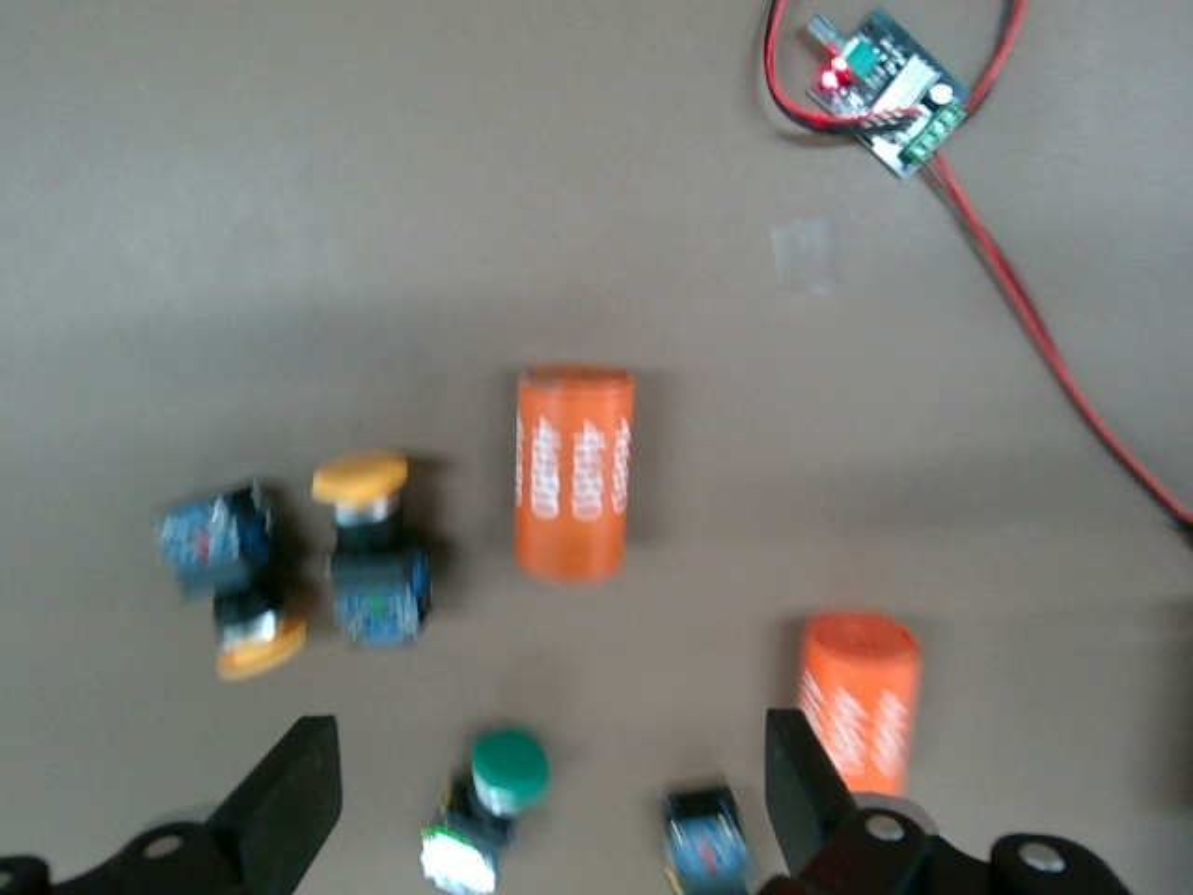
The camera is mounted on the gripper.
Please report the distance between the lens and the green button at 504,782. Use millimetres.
approximately 329 millimetres
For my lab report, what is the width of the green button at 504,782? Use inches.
approximately 1.4 inches
